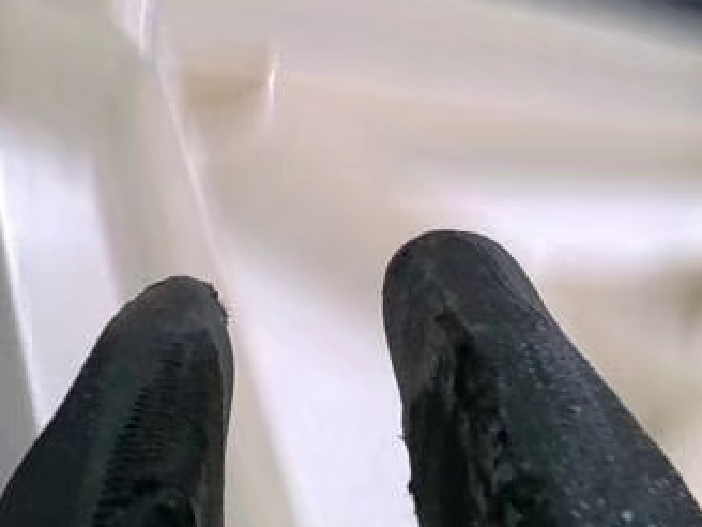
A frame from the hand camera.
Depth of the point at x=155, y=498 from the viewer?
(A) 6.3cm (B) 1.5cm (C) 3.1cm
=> (A)
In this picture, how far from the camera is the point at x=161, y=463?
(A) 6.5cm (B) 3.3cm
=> (A)
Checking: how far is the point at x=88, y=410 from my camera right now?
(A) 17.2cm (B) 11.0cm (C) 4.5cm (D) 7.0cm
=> (D)
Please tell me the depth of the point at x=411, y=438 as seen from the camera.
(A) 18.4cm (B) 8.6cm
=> (B)
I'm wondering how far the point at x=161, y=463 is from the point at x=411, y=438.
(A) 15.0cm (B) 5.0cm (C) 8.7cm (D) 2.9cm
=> (D)
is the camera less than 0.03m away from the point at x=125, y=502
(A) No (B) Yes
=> (A)
